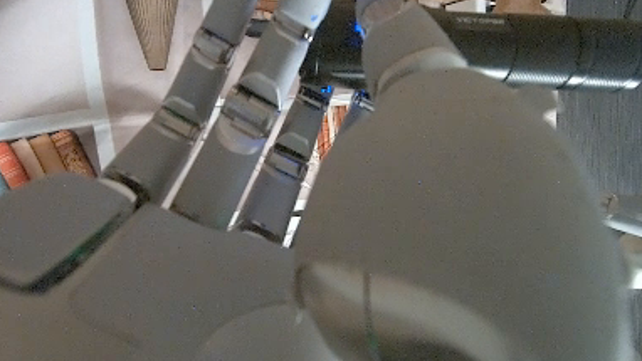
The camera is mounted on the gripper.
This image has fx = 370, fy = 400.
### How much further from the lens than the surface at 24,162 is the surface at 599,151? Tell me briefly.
Estimated 141.0 centimeters.

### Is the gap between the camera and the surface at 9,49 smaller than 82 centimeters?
Yes

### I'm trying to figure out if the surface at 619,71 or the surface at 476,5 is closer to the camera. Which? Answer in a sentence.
That would be the surface at 619,71.

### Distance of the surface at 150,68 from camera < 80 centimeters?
Yes

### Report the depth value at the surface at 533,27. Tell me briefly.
Around 13.7 centimeters.

